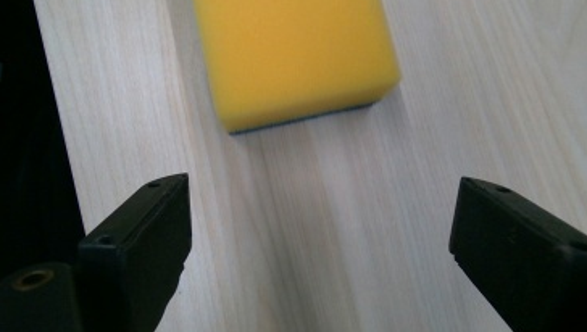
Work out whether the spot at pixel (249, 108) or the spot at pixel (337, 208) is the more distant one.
The spot at pixel (337, 208) is the more distant one.

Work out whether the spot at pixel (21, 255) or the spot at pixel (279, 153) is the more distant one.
The spot at pixel (21, 255) is the more distant one.

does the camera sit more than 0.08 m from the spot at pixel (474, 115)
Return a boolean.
True

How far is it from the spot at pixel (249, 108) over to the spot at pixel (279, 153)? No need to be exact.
approx 0.04 m

